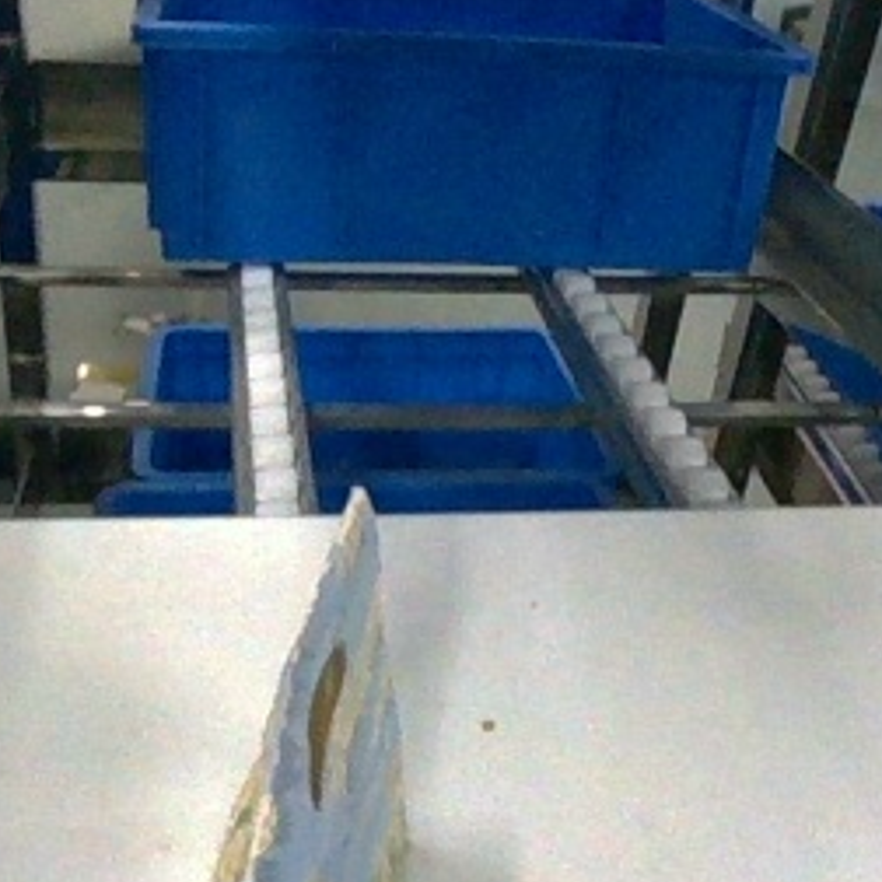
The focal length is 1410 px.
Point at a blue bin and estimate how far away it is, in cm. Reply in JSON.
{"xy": [607, 162], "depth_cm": 102.1}
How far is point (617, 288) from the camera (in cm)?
110.3
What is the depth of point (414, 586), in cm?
55.9
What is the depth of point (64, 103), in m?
1.262
